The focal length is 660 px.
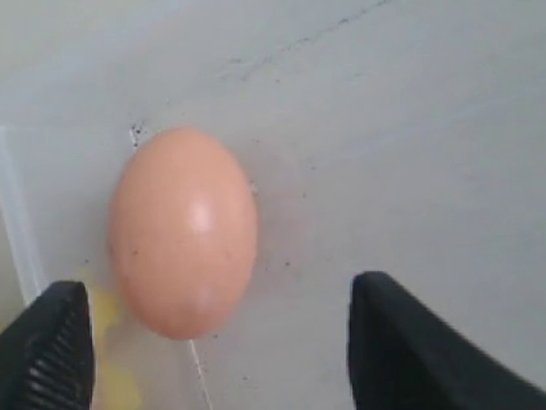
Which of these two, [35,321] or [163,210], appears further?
[163,210]

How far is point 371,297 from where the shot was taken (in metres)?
0.109

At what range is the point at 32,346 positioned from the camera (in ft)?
0.299

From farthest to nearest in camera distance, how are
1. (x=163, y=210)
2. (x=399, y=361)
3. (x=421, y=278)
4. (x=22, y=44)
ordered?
(x=22, y=44) → (x=421, y=278) → (x=163, y=210) → (x=399, y=361)

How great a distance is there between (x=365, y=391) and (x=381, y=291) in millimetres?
18

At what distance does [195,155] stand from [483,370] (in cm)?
9.2

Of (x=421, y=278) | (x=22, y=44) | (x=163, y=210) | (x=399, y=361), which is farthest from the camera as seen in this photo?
(x=22, y=44)

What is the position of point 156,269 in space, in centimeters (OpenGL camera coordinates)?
(-2.9, -1.6, -16.4)

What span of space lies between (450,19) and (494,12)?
11 mm

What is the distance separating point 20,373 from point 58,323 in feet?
0.045

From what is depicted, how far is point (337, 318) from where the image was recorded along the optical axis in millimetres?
201

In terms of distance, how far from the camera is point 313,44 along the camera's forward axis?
0.197m

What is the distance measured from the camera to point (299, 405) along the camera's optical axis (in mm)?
207

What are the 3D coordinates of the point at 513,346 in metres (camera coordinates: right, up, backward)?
(0.062, -0.036, -0.183)

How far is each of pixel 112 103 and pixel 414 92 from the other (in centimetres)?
9.3

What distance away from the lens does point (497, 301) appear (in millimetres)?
184

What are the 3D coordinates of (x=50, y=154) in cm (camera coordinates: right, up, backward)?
(-6.5, 1.4, -18.6)

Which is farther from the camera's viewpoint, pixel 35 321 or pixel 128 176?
pixel 128 176

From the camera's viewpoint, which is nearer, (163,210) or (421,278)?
(163,210)

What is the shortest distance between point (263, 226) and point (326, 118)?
0.039 m

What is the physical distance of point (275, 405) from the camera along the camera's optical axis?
21.0 centimetres

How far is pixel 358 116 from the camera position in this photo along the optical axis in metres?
0.194

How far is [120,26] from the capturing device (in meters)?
0.222
